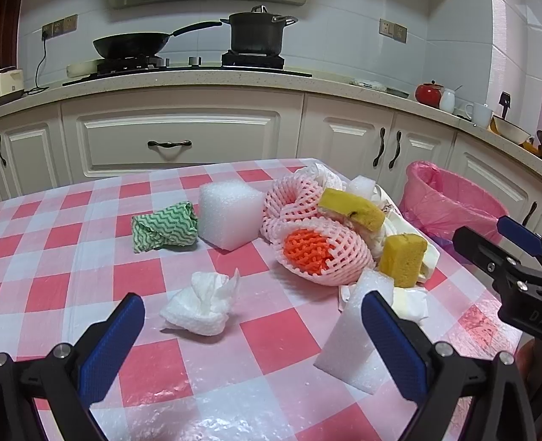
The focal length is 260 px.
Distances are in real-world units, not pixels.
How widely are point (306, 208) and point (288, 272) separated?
0.245ft

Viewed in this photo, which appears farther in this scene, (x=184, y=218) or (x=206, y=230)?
(x=206, y=230)

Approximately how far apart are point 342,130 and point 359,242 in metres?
0.572

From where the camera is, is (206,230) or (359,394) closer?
(359,394)

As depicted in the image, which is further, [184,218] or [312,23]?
[312,23]

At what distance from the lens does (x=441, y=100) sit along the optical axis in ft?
2.897

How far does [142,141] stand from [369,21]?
121.9 centimetres

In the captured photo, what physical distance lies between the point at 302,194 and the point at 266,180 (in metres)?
0.203

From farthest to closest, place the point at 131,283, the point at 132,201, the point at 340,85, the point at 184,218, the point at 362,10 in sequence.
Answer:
1. the point at 362,10
2. the point at 340,85
3. the point at 132,201
4. the point at 184,218
5. the point at 131,283

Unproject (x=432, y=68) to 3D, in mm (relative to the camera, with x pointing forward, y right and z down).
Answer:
(1043, 890, -817)

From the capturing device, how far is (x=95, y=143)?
64.3cm

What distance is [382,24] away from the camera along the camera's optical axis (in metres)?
0.986

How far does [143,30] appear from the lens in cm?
88.3

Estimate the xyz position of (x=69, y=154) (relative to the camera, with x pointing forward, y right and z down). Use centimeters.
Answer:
(64.0, -64.1, -21.5)

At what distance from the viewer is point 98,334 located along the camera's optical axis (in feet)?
0.235

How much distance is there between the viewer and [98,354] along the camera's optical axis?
0.064 metres

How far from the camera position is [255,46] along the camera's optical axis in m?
0.750

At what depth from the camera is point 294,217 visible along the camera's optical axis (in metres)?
0.300

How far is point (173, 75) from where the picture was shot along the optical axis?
561 mm

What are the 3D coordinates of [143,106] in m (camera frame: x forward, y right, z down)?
(0.609, -0.344, -0.316)

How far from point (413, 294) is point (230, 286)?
18.5 cm

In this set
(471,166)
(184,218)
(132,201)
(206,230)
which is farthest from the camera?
(471,166)

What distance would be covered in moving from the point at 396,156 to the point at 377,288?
29.14 inches
